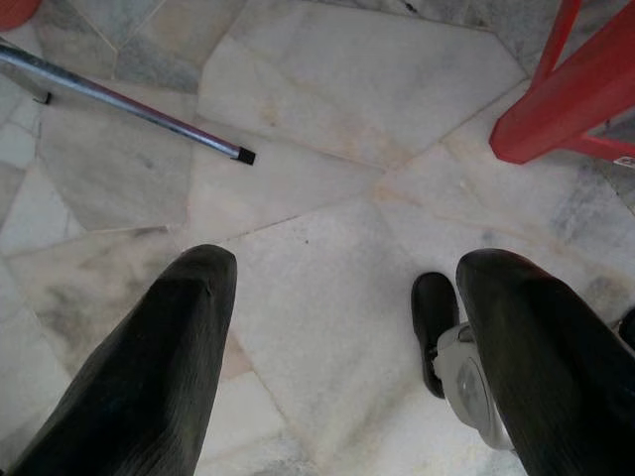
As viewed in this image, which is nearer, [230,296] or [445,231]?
[230,296]

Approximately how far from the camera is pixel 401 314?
2.066ft

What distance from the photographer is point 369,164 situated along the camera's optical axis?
646 millimetres

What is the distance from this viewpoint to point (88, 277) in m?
0.703

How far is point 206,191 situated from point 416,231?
35.1 cm

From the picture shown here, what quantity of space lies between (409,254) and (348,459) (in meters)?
0.337

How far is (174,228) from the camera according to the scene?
0.683 metres

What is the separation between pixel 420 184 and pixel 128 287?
20.48 inches

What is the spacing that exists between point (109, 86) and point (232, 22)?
24.6 centimetres

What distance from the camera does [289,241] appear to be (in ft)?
2.158

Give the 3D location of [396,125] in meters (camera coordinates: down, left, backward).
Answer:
(-0.181, -0.116, -0.642)

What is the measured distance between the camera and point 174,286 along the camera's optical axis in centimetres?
7.3

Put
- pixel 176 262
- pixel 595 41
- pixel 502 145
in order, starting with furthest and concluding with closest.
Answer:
pixel 502 145 > pixel 595 41 > pixel 176 262

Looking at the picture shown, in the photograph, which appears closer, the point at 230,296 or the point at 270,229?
the point at 230,296

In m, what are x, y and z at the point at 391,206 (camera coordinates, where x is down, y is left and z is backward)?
(-0.051, -0.107, -0.640)

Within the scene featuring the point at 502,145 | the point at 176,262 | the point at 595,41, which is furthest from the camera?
the point at 502,145

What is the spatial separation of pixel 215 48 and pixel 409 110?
1.128 ft

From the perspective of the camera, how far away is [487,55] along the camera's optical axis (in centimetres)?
62.8

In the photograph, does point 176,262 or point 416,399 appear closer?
point 176,262

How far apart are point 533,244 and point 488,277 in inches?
23.42

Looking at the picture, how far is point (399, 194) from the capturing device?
63.9 cm

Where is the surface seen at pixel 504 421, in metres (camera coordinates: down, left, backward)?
(0.037, -0.037, -0.081)

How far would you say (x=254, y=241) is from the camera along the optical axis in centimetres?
66.5
